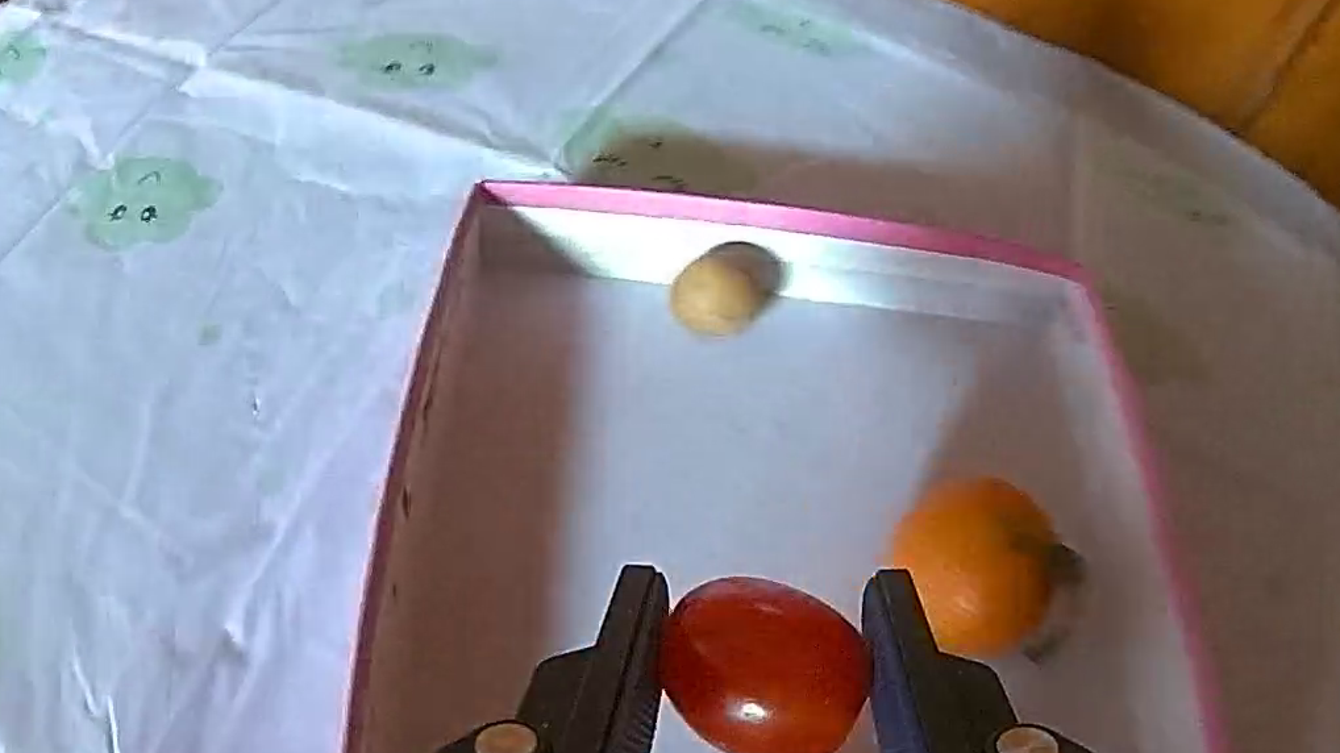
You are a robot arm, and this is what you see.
Operator: Not the pixel distance, the real one: how far is the small tan fruit seen at (720, 287) from the red tomato seen at (764, 669), in centimeters? Round it. Leave out the unit.
Robot: 13
Operator: Jaw opening for the small tan fruit seen at (720, 287), in centimeters? Round it. Leave out the unit.
Robot: 2
Operator: camera to the small tan fruit seen at (720, 287) distance pls
Use centimeters. Round it. Leave out the unit.
Robot: 21
Operator: Looking at this photo, what's the depth of the leaf seen at (1062, 568), in centimeters? Round it. Leave out the unit.
Robot: 17
Operator: depth from camera for the red tomato seen at (764, 669)
Use centimeters. Round it. Leave out the unit.
Robot: 10
